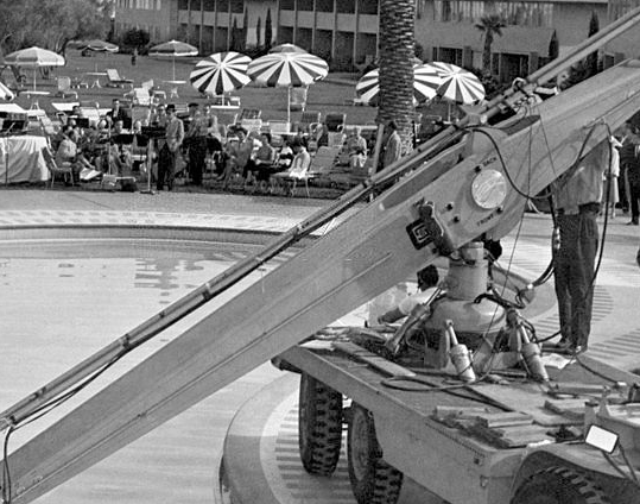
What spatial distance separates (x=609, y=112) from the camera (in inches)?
393

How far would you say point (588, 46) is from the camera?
9.79 m

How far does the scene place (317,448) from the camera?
37.9ft

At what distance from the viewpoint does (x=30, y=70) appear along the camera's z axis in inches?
2975

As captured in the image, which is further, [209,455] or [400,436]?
[209,455]

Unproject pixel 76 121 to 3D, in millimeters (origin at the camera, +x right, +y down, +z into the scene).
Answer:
(-5815, -3106, 39311)

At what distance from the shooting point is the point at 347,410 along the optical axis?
1138 centimetres

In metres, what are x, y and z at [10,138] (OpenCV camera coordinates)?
(-5.84, -2.14, 30.98)

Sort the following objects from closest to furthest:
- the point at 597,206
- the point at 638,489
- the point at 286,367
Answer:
the point at 638,489, the point at 286,367, the point at 597,206

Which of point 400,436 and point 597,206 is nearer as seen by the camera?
point 400,436

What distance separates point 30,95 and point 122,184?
25769 millimetres

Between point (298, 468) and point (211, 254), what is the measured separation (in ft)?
40.9

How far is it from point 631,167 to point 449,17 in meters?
50.0

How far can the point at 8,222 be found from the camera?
25028 millimetres

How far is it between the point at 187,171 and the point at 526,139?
23299 millimetres

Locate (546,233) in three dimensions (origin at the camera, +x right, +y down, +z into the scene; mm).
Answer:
(3617, -296, 26589)

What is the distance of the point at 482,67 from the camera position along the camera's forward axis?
74.5 metres

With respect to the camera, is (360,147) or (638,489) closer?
(638,489)

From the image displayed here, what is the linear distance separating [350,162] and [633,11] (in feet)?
76.8

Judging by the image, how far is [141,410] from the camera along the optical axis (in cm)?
930

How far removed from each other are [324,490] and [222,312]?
242 centimetres

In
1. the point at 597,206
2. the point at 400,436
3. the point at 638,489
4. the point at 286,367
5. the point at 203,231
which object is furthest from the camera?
the point at 203,231

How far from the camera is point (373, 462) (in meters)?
10.6
